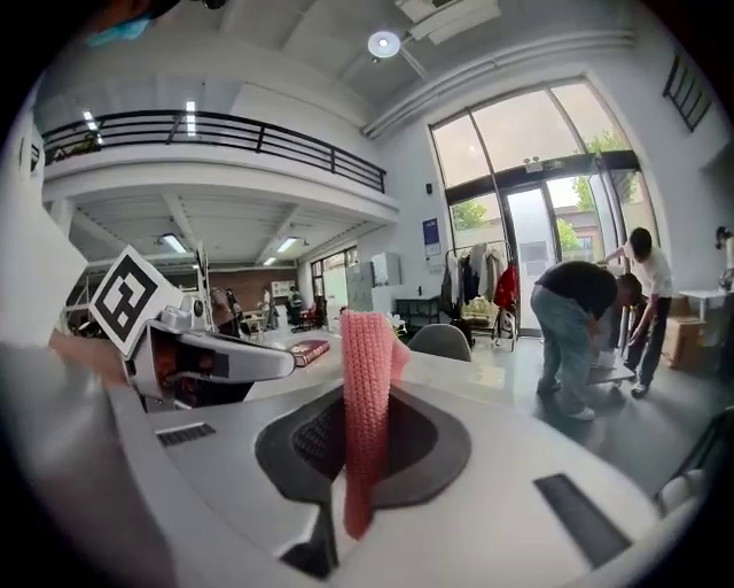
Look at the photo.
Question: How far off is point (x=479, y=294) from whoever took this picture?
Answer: Approx. 232.5 cm

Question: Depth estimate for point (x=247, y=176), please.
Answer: Approx. 159.5 cm

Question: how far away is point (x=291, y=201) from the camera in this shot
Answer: Approx. 219.3 cm

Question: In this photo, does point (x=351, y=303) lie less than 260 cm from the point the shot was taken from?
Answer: Nope

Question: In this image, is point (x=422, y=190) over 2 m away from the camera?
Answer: Yep

